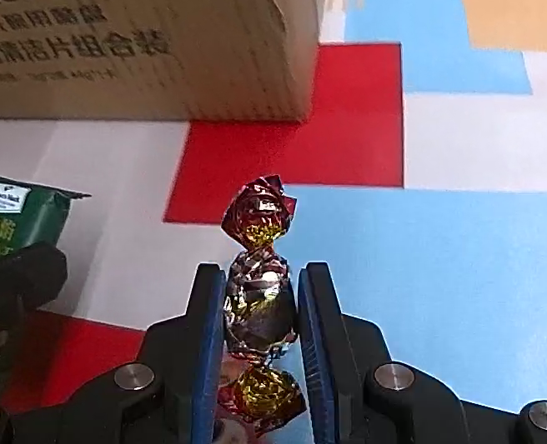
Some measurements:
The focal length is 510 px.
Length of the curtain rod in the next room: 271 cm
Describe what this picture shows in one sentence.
A black two-fingered gripper is positioned around a shiny twist-wrapped candy on a surface with blue, red and white patches, with a cardboard box behind it.
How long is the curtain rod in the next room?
271 cm
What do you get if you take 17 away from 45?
28
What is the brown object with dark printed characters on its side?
It is a cardboard box.
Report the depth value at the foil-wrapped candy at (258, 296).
about 118 millimetres
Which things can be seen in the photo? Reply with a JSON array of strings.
["wrapped candy", "black gripper", "cardboard box", "green package", "multicoloured surface"]
